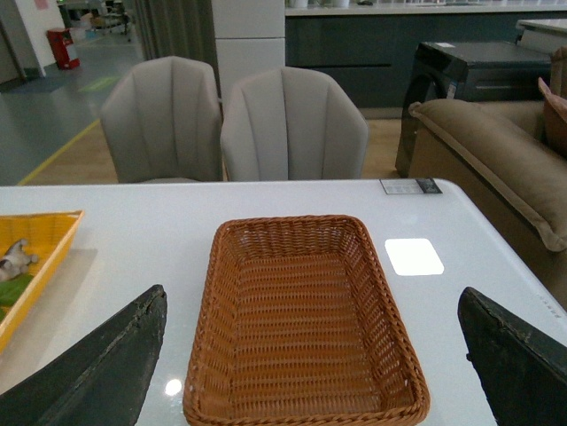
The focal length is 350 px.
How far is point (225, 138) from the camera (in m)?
1.028
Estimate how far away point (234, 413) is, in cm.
38.3
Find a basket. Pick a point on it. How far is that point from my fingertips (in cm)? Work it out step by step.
Where the fingertips would meet: at (311, 296), depth ≈ 10.0 cm
Basket: at (302, 342), depth ≈ 46.0 cm
Forward = object depth - fingertip depth = 46.0 - 10.0 = 36.0 cm
Right of the fingertips ≈ 1.7 cm
Down from the fingertips ≈ 14.1 cm
Straight-line distance = √(forward² + right² + down²) = √(36.0² + 1.7² + 14.1²) = 38.7 cm
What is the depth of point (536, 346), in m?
0.074
